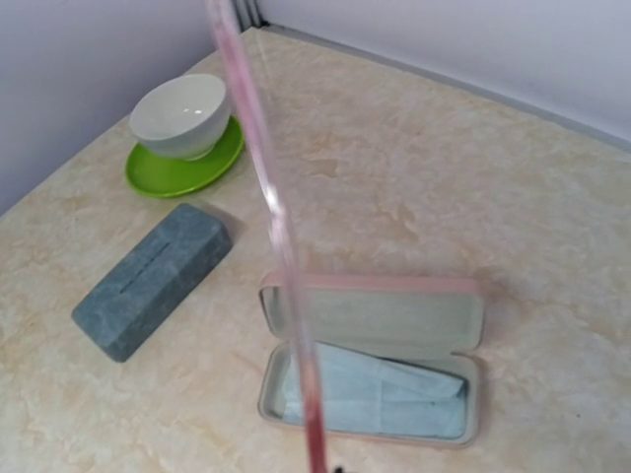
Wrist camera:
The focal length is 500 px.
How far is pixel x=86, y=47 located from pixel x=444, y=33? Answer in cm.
I get 48.9 cm.
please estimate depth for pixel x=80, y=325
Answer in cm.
About 43.1 cm.
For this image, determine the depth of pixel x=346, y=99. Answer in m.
It's about 0.613 m away.
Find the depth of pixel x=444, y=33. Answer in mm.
Maybe 592 mm.
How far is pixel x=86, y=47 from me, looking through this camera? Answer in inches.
25.7 in or so.
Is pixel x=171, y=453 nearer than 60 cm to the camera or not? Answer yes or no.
Yes.
